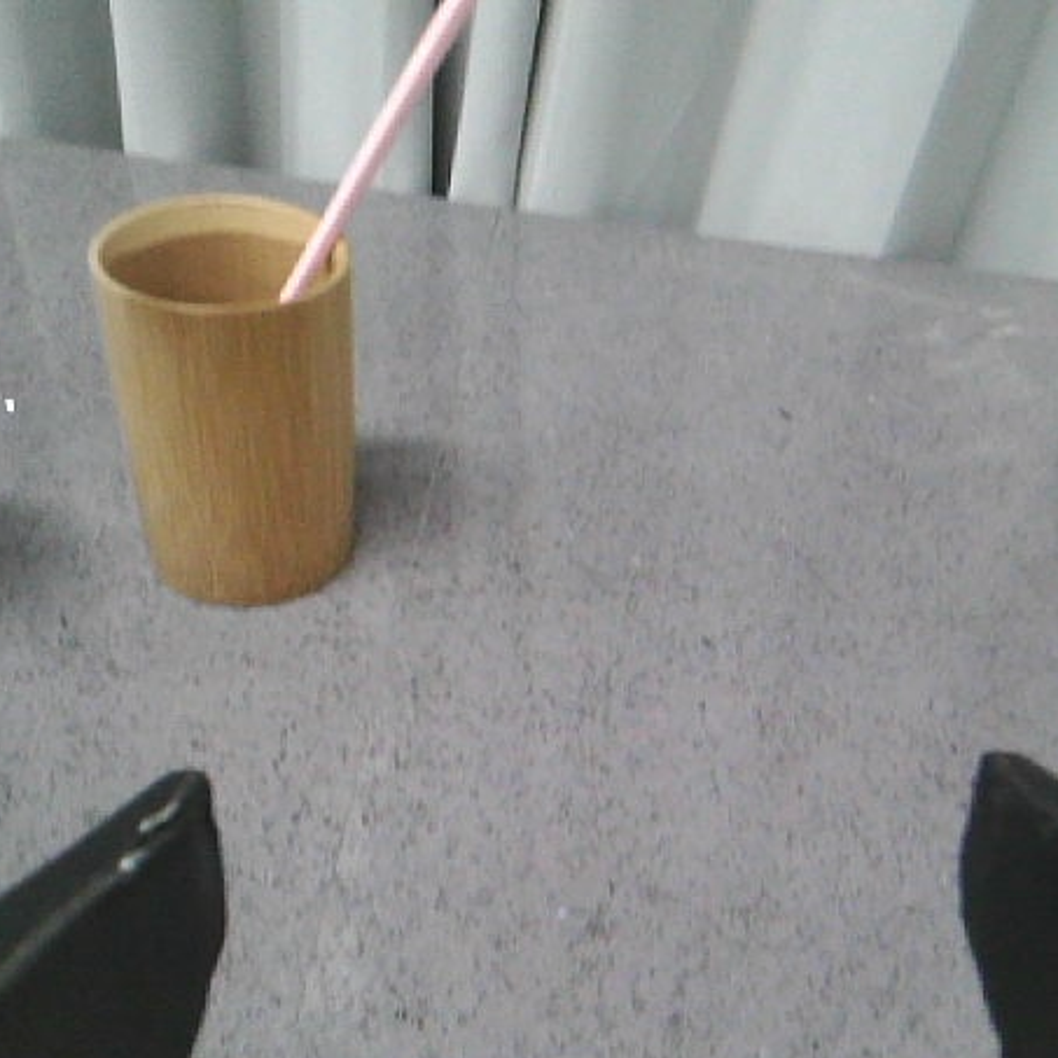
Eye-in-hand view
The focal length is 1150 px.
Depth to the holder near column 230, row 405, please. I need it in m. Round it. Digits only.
0.37
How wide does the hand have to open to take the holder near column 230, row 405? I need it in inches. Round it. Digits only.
3
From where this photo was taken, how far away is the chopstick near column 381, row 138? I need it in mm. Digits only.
384
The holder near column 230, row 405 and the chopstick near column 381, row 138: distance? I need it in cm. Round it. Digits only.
10
